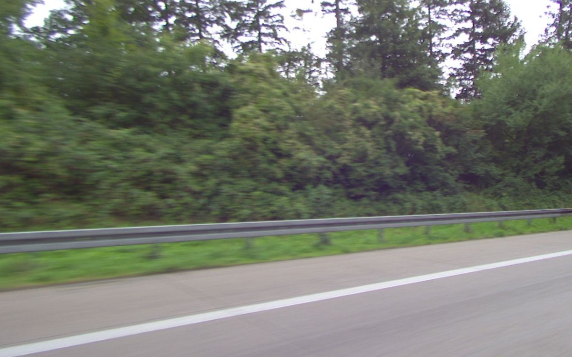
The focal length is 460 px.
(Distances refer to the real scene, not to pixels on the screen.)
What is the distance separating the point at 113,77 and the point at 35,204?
5789 mm

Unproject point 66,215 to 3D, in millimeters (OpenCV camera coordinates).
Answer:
(-5039, 838, 11422)

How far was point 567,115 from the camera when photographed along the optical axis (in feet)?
75.6

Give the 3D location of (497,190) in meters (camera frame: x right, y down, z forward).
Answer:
(11.21, 0.60, 23.42)

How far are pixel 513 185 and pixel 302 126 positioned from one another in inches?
503

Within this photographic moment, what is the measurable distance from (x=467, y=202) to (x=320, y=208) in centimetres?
849

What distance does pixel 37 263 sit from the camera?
329 inches

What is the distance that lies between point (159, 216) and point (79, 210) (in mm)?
2068

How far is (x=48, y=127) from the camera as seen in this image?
13.2m

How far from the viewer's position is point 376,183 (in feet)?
58.5

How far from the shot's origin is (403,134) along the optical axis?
1826 centimetres

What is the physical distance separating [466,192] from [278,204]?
1161 centimetres

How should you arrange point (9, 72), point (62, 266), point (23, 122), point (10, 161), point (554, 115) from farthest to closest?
point (554, 115), point (9, 72), point (23, 122), point (10, 161), point (62, 266)

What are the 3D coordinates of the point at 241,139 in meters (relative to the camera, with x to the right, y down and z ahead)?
(-1.40, -1.21, 15.29)

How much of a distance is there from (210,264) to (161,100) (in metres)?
8.53

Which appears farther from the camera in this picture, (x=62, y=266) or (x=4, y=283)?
(x=62, y=266)

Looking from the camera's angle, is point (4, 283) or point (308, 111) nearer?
point (4, 283)

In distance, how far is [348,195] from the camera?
17.4 meters

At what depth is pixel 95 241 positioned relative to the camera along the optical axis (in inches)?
326

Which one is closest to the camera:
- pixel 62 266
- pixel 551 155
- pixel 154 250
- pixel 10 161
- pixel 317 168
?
pixel 62 266

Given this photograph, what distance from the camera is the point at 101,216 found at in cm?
1180

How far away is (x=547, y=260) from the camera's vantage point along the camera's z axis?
9.04 m
